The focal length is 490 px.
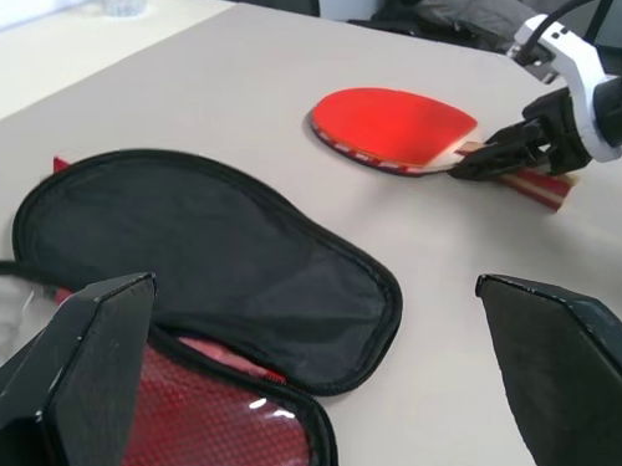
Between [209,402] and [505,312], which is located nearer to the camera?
[505,312]

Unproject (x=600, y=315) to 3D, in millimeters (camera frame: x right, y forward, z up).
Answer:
(43, 75, -12)

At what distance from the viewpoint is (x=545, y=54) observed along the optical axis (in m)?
0.363

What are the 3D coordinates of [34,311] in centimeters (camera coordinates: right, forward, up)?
(-15.5, 26.2, -4.4)

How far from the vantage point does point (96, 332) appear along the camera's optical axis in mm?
68

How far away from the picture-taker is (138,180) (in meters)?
0.360

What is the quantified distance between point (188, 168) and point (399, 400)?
0.777 feet

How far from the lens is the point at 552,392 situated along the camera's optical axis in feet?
0.258

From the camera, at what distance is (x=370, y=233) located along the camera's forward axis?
0.355 m

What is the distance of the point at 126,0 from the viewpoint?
27.96 inches

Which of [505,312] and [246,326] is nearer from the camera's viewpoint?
[505,312]

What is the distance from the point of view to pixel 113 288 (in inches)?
3.23

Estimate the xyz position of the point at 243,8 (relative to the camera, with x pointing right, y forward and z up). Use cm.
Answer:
(-10.6, 76.4, 35.1)

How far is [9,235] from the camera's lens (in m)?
0.306

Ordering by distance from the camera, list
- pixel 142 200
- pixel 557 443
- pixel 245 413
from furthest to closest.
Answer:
pixel 142 200
pixel 245 413
pixel 557 443

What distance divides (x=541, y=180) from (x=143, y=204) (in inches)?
12.34

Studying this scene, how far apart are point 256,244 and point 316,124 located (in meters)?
0.183

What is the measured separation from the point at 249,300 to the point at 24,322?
0.409ft

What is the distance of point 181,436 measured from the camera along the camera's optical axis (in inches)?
8.51

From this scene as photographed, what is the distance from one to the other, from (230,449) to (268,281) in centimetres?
10.7

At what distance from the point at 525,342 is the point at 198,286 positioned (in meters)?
0.227

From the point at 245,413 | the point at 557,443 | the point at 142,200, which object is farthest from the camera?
the point at 142,200
